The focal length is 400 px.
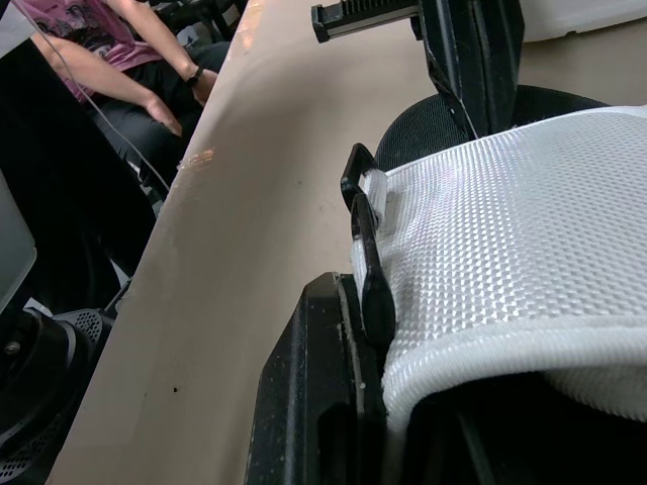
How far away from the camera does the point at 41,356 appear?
0.865 feet

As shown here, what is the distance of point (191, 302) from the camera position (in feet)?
0.582

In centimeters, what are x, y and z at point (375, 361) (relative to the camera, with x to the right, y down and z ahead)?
(0.8, 1.8, 6.0)

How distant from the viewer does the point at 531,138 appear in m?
0.093

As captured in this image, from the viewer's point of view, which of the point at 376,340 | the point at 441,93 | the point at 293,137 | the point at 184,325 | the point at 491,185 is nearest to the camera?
the point at 376,340

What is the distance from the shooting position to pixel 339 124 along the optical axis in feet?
0.797

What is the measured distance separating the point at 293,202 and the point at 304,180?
1.7 centimetres

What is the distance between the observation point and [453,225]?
75mm

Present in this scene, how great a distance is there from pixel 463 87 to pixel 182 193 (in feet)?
0.604

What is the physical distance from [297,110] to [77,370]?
0.237 metres

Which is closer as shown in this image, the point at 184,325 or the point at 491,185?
the point at 491,185

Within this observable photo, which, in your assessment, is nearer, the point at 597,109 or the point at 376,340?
the point at 376,340

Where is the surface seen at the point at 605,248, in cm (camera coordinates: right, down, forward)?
(4.3, 0.1, 6.0)

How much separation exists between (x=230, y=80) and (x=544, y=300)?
1.139ft

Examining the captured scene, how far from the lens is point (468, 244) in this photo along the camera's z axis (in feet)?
0.225

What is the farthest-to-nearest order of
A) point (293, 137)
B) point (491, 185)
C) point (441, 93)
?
point (293, 137)
point (441, 93)
point (491, 185)

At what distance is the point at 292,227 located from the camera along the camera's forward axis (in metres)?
0.192

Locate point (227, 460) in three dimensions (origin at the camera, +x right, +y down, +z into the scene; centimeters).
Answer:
(-3.1, 6.9, 12.4)

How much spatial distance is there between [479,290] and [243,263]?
0.139 metres

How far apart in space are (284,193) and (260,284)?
0.060m

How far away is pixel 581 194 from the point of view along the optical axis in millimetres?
70

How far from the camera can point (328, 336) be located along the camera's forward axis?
0.204 ft

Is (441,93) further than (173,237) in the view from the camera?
No
